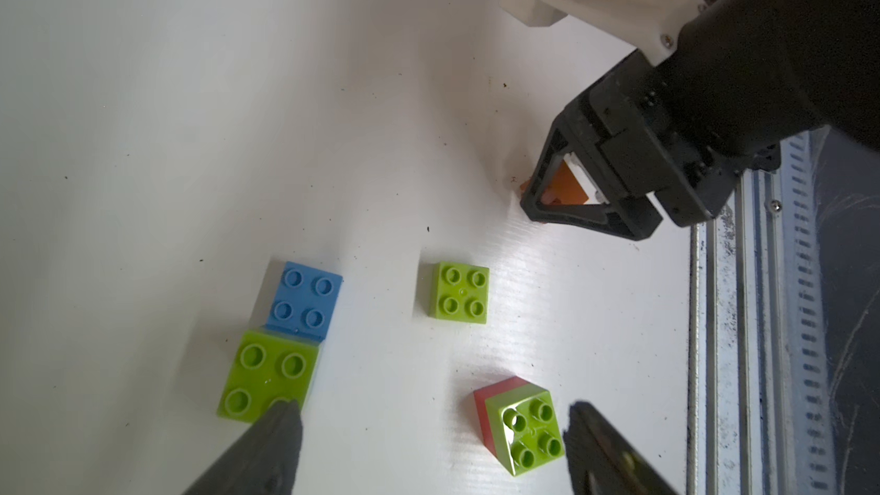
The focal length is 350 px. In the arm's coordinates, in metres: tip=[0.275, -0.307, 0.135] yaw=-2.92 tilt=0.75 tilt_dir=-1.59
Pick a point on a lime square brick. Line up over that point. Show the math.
Lime square brick: at (460, 282)
Spot straight below the gripper: (389, 365)
Error right in the image ≈ 0.039 m
Error up in the image ≈ 0.045 m
Image right, in the arm's axes = (cos(yaw), sin(yaw)) = (cos(-2.92), sin(-2.92)) = (-0.976, -0.220)
Image up, in the arm's axes = (-sin(yaw), cos(yaw)) = (0.220, -0.976)
Move = error right * image right + error up * image up = 0.039 * (-0.976, -0.220) + 0.045 * (0.220, -0.976) = (-0.028, -0.053) m
New position = tip + move = (0.275, -0.307) + (-0.028, -0.053) = (0.247, -0.360) m
Length of the move = sqrt((-0.028)^2 + (-0.053)^2) = 0.060 m
Lined up before the move (within 0.02 m)? 0.060 >= 0.02, so no
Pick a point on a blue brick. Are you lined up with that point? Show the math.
Blue brick: at (304, 301)
Spot straight below the gripper: (389, 365)
Error right in the image ≈ -0.049 m
Error up in the image ≈ 0.034 m
Image right, in the arm's axes = (cos(yaw), sin(yaw)) = (cos(-2.92), sin(-2.92)) = (-0.976, -0.220)
Image up, in the arm's axes = (-sin(yaw), cos(yaw)) = (0.220, -0.976)
Move = error right * image right + error up * image up = -0.049 * (-0.976, -0.220) + 0.034 * (0.220, -0.976) = (0.055, -0.022) m
New position = tip + move = (0.275, -0.307) + (0.055, -0.022) = (0.330, -0.329) m
Length of the move = sqrt(0.055^2 + (-0.022)^2) = 0.059 m
Lined up (within 0.02 m)? 0.059 >= 0.02, so no
